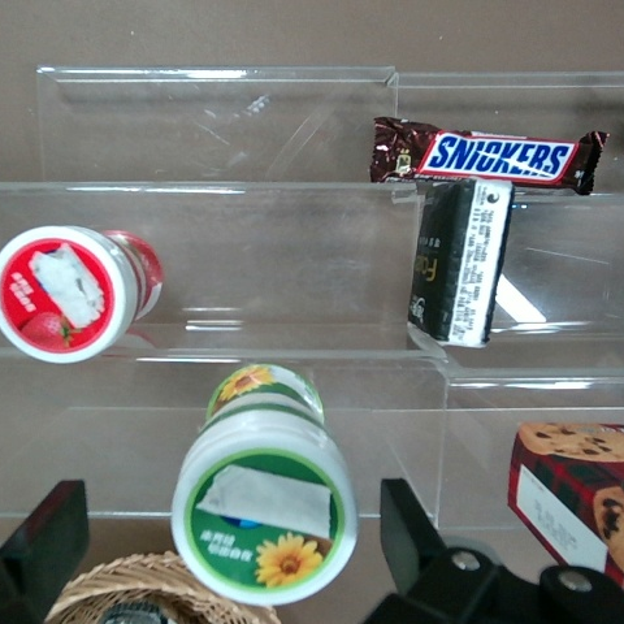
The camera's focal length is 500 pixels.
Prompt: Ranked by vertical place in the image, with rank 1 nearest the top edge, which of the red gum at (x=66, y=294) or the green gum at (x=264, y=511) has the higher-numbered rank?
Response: the green gum

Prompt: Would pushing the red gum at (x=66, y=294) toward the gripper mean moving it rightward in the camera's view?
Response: yes

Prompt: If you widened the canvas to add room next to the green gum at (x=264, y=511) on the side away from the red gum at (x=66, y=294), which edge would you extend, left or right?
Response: right

